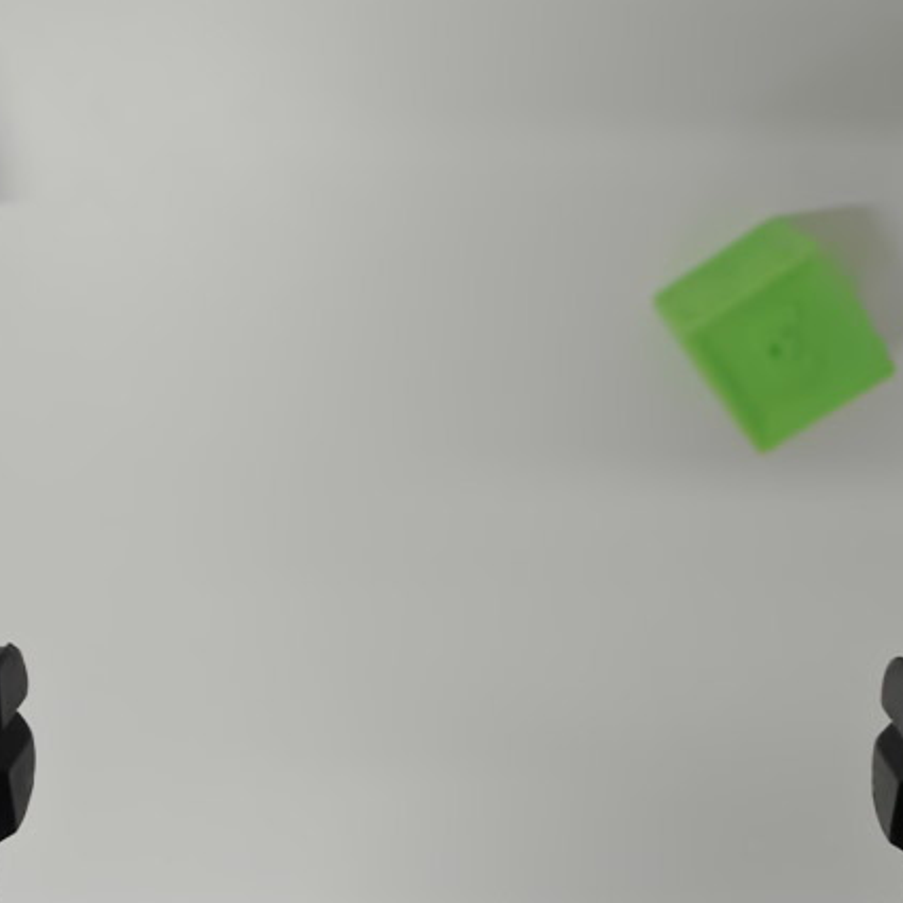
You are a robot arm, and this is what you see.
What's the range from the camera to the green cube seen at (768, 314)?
From where the picture was taken, the green cube seen at (768, 314) is about 36 cm away.
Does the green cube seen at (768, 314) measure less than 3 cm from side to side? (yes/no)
no
